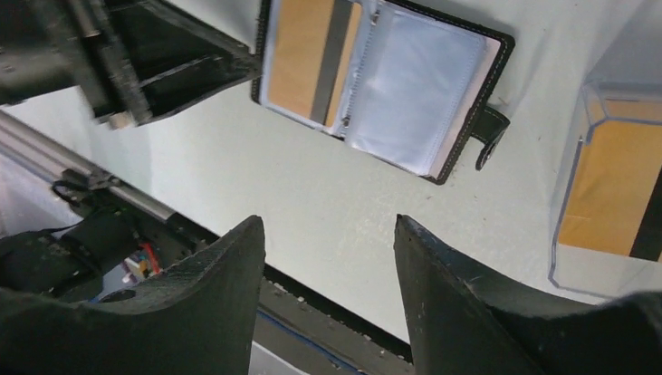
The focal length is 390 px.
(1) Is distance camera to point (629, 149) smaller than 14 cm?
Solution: no
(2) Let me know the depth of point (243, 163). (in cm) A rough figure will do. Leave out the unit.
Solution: 34
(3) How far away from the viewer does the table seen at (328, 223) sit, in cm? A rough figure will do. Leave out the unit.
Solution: 34
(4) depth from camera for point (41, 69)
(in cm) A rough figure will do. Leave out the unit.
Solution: 19
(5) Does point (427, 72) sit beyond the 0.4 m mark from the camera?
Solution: no
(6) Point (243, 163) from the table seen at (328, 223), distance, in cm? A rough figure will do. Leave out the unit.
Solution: 9
